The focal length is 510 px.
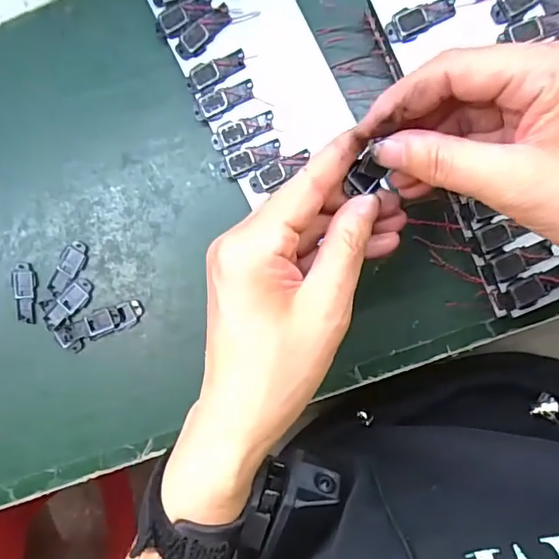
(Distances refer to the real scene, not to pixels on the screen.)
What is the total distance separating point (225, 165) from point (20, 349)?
0.186m

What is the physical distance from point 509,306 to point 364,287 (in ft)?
0.274

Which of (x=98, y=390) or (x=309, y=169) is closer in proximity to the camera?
(x=309, y=169)

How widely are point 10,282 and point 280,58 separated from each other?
22.7 cm

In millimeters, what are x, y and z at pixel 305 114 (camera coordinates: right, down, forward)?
(16, -101, 310)

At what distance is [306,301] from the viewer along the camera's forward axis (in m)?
0.212

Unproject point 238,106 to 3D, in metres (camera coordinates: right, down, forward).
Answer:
(-0.025, -0.106, 0.312)

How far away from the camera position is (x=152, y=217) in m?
0.330

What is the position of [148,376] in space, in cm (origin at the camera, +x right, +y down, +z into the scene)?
(-8.6, 6.3, 33.3)

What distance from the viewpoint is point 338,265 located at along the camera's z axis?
0.723 feet

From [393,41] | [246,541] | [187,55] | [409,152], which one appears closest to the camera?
[409,152]

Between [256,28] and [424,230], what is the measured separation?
16.0 centimetres

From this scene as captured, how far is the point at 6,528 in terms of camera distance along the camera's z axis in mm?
725

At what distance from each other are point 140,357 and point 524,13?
303 millimetres

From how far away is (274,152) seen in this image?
1.027 feet

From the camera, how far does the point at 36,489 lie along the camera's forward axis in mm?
345

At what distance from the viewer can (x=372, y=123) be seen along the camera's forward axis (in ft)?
0.710

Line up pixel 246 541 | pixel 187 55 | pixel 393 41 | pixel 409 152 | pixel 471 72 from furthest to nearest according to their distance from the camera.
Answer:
pixel 187 55
pixel 393 41
pixel 246 541
pixel 409 152
pixel 471 72

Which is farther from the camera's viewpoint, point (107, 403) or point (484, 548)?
point (107, 403)

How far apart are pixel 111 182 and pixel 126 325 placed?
94 mm

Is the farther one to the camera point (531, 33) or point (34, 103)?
point (34, 103)

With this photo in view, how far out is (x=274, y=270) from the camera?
0.206m

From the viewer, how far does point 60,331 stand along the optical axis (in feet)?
1.096
